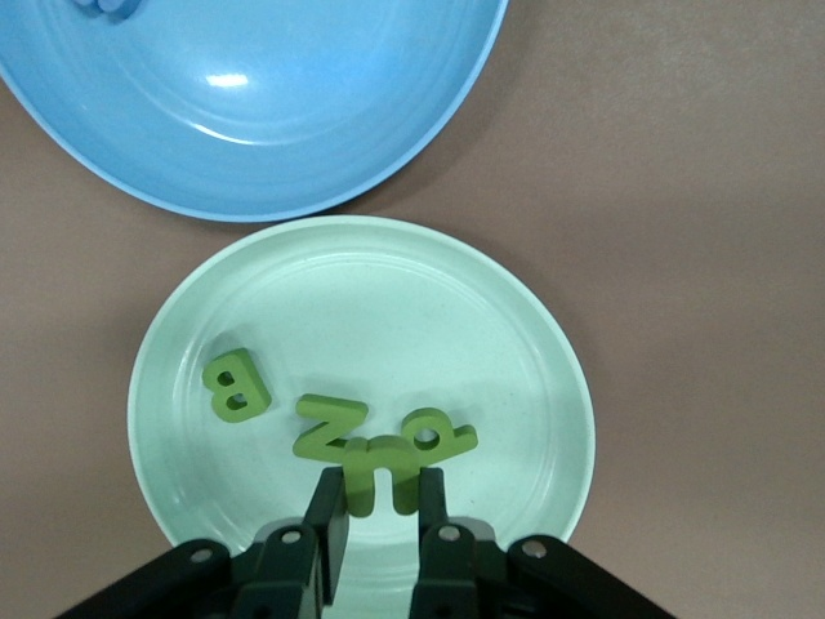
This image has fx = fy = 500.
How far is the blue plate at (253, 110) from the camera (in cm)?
18.8
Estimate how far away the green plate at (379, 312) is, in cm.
20.7
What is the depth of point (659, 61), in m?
0.194
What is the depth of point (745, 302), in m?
0.213
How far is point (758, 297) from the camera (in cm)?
21.3
